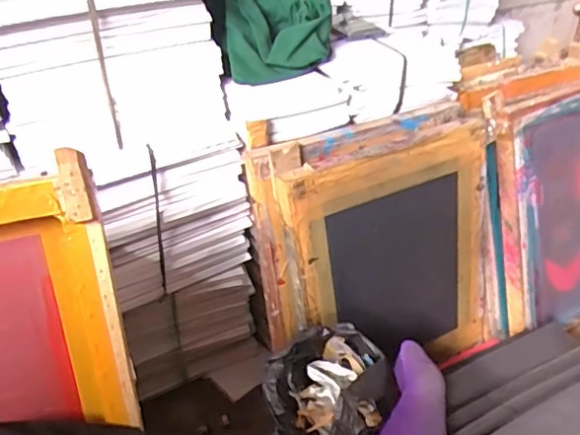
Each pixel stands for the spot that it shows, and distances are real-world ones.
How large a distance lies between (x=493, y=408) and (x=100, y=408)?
1.729ft

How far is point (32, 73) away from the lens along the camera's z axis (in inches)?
28.34

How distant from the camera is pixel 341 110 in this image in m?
0.811

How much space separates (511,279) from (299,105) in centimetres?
50.4

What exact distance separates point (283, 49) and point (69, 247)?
411mm

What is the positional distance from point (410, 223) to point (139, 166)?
0.413m

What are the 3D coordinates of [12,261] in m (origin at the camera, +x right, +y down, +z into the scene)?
(-0.287, 0.045, 0.597)

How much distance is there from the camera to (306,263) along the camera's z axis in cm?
78.1

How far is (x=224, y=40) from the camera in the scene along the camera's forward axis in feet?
2.665

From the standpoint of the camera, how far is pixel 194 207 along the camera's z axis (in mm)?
880

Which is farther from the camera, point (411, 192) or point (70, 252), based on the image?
point (411, 192)

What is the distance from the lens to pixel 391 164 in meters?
0.787

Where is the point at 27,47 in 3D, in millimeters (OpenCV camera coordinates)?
(-325, -211, 702)

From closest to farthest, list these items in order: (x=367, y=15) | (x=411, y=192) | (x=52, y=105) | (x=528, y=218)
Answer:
(x=52, y=105), (x=411, y=192), (x=528, y=218), (x=367, y=15)

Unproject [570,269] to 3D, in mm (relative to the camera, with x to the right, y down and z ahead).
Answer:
(517, 96, 995)

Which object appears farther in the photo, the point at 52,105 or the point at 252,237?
the point at 252,237

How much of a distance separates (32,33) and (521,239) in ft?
2.635

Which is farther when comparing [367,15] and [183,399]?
[367,15]

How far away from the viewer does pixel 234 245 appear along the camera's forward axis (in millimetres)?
936

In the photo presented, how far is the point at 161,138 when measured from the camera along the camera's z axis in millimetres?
815

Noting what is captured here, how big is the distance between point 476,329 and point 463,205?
25.6 cm

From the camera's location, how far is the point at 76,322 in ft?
2.028

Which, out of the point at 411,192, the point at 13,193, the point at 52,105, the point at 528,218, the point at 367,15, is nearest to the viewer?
the point at 13,193
